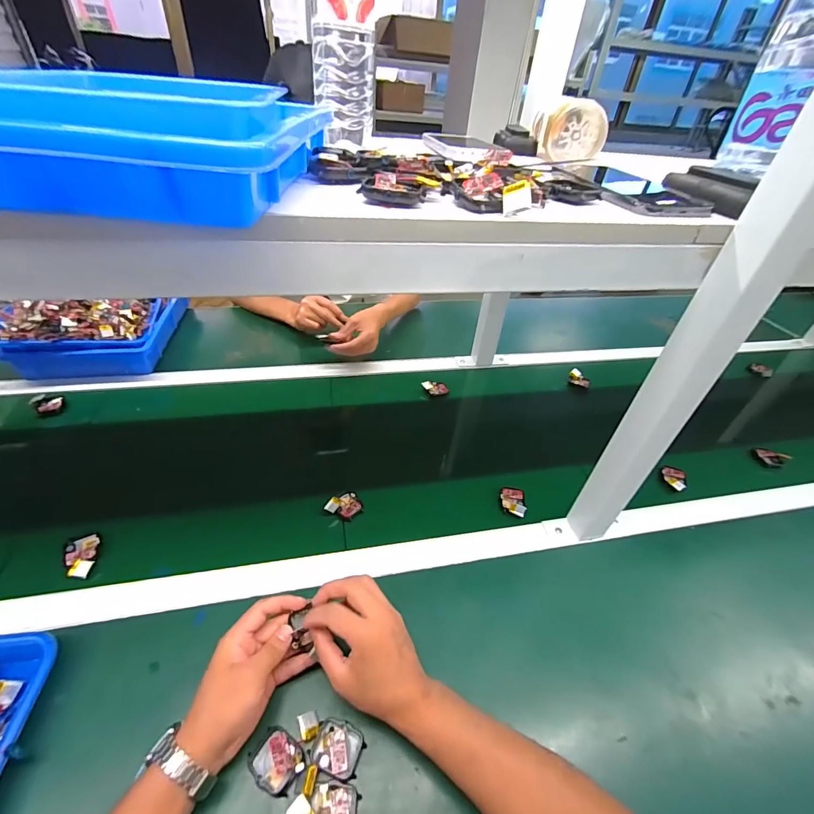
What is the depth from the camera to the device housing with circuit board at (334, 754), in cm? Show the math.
Edge pixels: (347, 721), (327, 774)
Physical size parallel to the image plane ≈ 5.3 cm
Size in the image = √((347 − 327)² + (774 − 721)²) = 57 px
Focal length ≈ 390 px
Depth = focal length × physical size ÷ size in the image = 390 × 5.3 ÷ 57 = 36.3 cm
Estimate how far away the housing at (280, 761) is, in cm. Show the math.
Edge pixels: (297, 741), (258, 787)
Physical size parallel to the image plane ≈ 5.5 cm
Size in the image = √((297 − 258)² + (787 − 741)²) = 60 px
Depth = focal length × physical size ÷ size in the image = 390 × 5.5 ÷ 60 = 35.8 cm
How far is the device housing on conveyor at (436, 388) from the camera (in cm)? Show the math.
Edge pixels: (421, 386), (448, 389)
Physical size parallel to the image plane ≈ 5.6 cm
Size in the image = √((448 − 421)² + (389 − 386)²) = 27 px
Depth = focal length × physical size ÷ size in the image = 390 × 5.6 ÷ 27 = 80.9 cm
